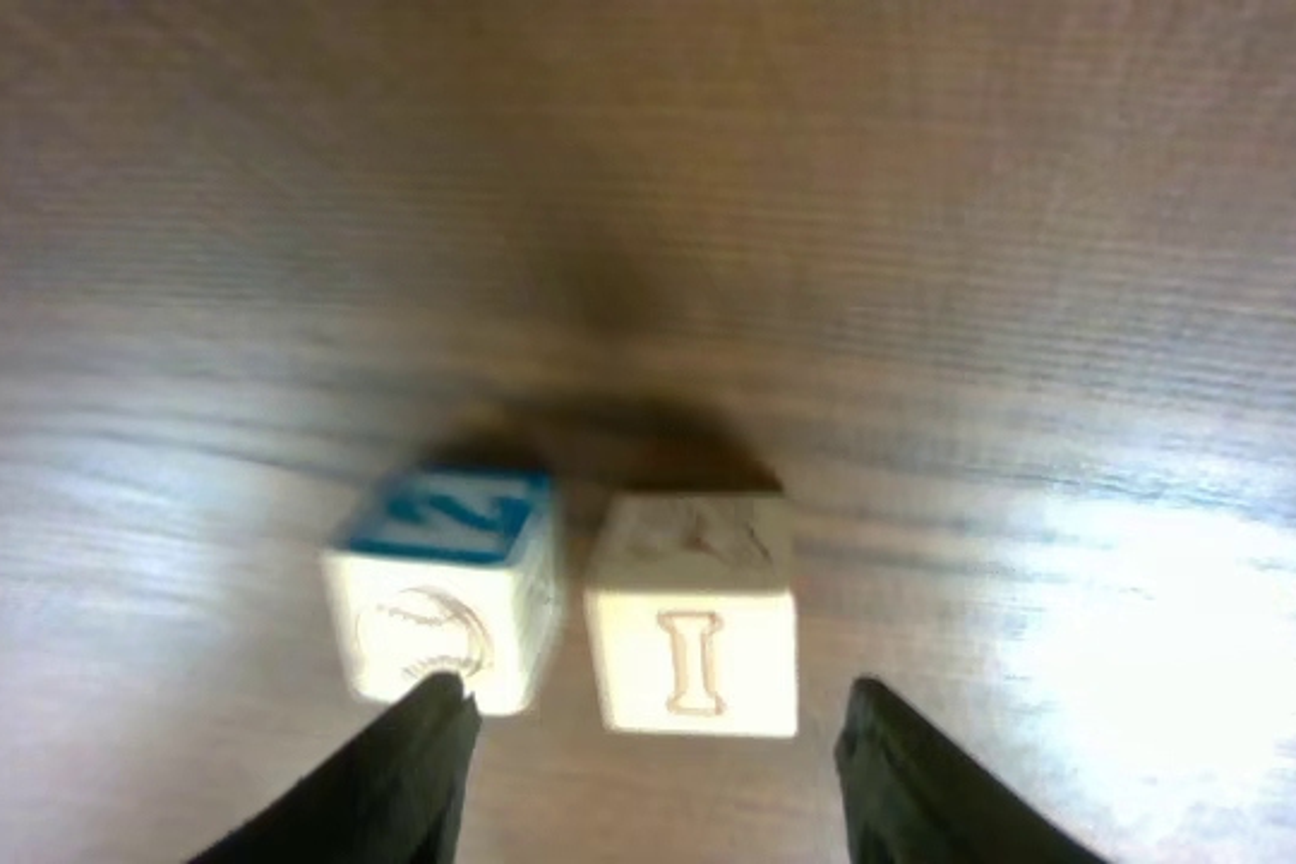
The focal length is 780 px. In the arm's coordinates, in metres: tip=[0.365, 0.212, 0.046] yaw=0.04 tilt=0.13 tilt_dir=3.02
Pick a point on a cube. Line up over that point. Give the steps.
Cube: at (687, 596)
Where the gripper would land: (673, 587)
Gap right in the picture ~ 0.003 m
Gap up in the picture ~ 0.000 m
Picture right, in the arm's axes = (cos(yaw), sin(yaw)) = (cos(0.04), sin(0.04)) = (0.999, 0.040)
Picture up, in the arm's axes = (-sin(yaw), cos(yaw)) = (-0.040, 0.999)
Move = gap right * picture right + gap up * picture up = 0.003 * (0.999, 0.040) + 0.000 * (-0.040, 0.999) = (0.003, 0.000) m
Goal = tip + move = (0.365, 0.212) + (0.003, 0.000) = (0.368, 0.212) m
Distance to move = sqrt(0.003**2 + 0.000**2) = 0.003 m
Already lined up (within 0.02 m)? 0.003 < 0.02, so yes
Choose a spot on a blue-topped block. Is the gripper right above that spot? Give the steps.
Blue-topped block: at (452, 514)
Where the gripper would land: (673, 587)
Gap right in the picture ~ -0.039 m
Gap up in the picture ~ 0.004 m
Picture right, in the arm's axes = (cos(yaw), sin(yaw)) = (cos(0.04), sin(0.04)) = (0.999, 0.040)
Picture up, in the arm's axes = (-sin(yaw), cos(yaw)) = (-0.040, 0.999)
Move = gap right * picture right + gap up * picture up = -0.039 * (0.999, 0.040) + 0.004 * (-0.040, 0.999) = (-0.039, 0.002) m
Goal = tip + move = (0.365, 0.212) + (-0.039, 0.002) = (0.326, 0.214) m
Distance to move = sqrt((-0.039)**2 + 0.002**2) = 0.039 m
Lined up (within 0.02 m)? 0.039 >= 0.02, so no
